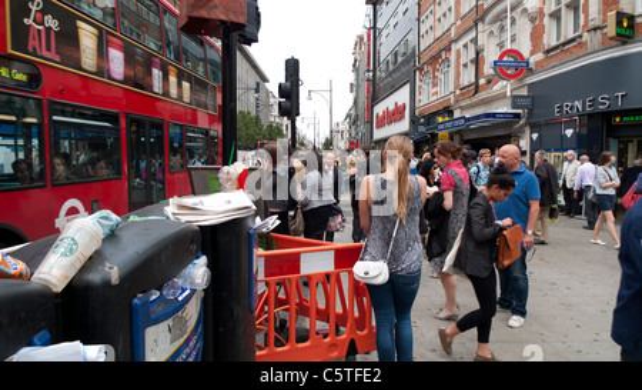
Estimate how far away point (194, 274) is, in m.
1.719
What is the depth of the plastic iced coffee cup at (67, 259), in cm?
122.5
